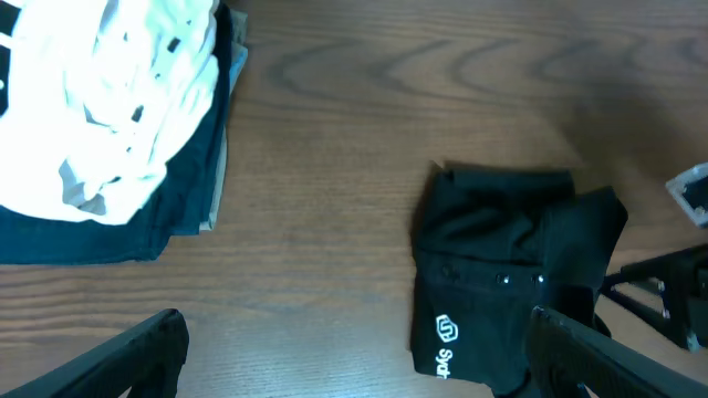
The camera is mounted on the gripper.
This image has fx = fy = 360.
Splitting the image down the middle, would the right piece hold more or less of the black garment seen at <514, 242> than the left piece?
More.
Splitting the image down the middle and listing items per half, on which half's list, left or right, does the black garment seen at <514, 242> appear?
Right.
